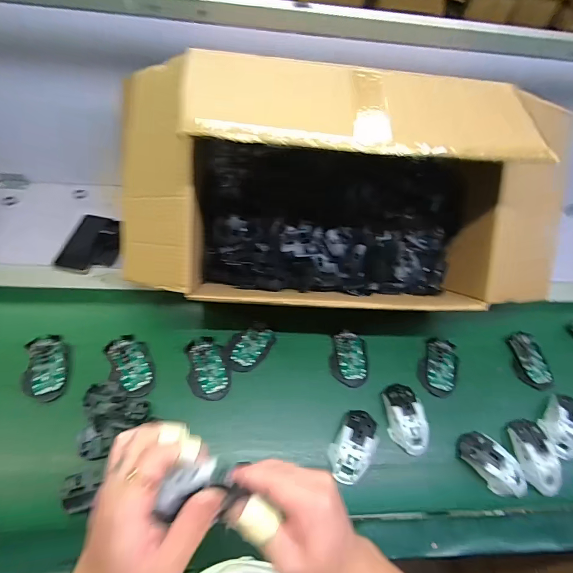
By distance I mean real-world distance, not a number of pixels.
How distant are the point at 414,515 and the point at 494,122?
1.971 feet

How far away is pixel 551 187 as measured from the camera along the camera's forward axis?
0.57 meters

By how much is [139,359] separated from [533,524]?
0.70 m

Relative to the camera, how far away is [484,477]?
594 mm

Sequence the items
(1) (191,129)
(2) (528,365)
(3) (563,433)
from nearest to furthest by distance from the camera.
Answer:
(1) (191,129), (3) (563,433), (2) (528,365)

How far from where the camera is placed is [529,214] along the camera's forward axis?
57.6 cm

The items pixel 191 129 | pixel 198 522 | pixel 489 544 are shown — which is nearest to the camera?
pixel 198 522

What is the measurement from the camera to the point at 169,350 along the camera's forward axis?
731mm

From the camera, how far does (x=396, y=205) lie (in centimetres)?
68.7

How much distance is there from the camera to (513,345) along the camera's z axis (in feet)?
2.40

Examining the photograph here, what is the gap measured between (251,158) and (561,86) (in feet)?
4.24

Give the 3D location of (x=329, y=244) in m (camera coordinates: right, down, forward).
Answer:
(0.077, -0.076, 0.643)

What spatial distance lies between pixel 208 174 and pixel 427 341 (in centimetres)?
52.5

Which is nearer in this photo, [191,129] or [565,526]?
[191,129]

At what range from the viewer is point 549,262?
64.9 centimetres

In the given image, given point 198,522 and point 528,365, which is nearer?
point 198,522

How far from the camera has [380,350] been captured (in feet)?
2.26

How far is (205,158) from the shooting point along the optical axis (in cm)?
64.9

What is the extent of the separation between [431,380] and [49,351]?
69.4cm

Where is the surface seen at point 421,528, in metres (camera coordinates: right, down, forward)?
(0.210, 0.376, 0.556)

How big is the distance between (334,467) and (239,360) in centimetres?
24.3

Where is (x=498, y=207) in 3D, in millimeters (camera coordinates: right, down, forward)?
(343, -127, 577)

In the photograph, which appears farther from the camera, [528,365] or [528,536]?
[528,365]
